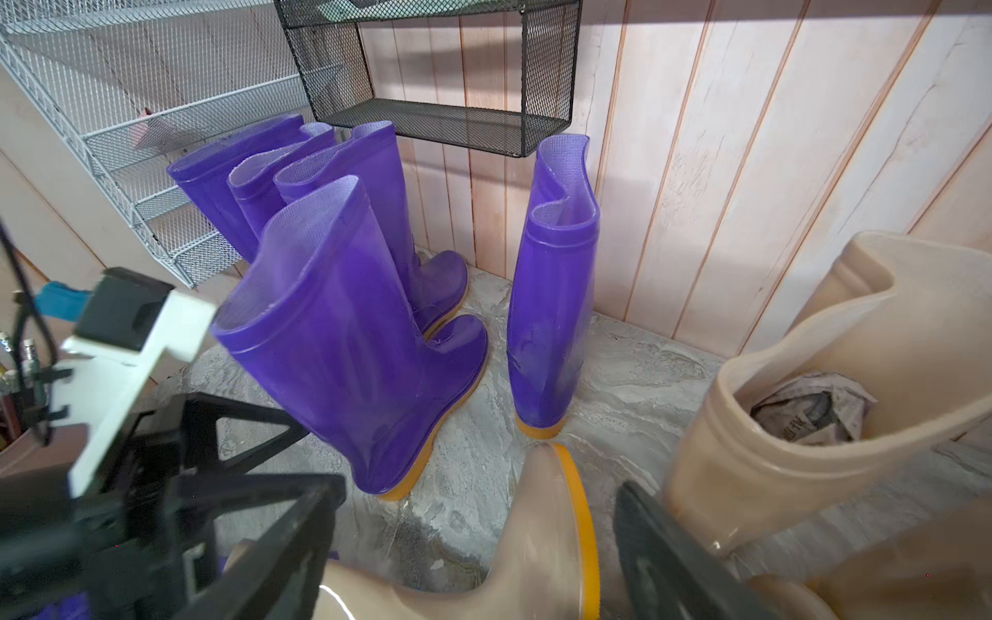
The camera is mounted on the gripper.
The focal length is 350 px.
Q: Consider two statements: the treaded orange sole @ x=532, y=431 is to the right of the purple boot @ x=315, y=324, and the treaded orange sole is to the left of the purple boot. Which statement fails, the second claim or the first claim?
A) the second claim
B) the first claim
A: A
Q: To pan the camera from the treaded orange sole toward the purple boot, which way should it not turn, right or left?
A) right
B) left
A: A
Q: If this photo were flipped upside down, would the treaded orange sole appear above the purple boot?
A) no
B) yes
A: B
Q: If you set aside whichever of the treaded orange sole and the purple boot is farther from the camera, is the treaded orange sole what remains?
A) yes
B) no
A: B
